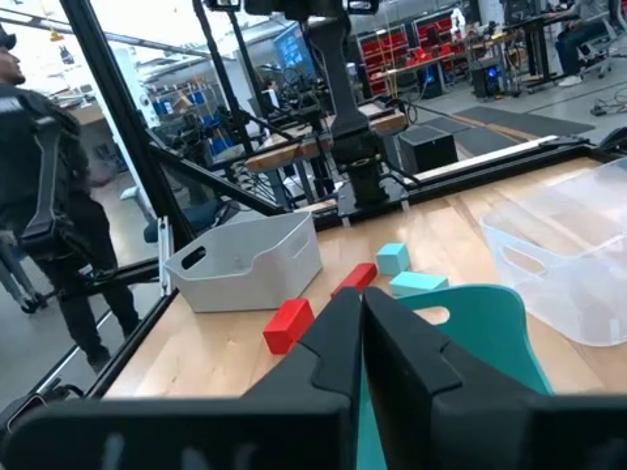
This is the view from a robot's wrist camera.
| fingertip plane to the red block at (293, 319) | 0.28 meters |
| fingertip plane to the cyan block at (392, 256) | 0.37 meters |
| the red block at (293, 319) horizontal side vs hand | left |
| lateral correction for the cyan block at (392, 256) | right |
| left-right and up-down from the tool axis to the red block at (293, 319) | left: 0.05 meters, down: 0.18 meters |
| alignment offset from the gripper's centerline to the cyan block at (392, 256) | right: 0.07 meters, down: 0.15 meters |
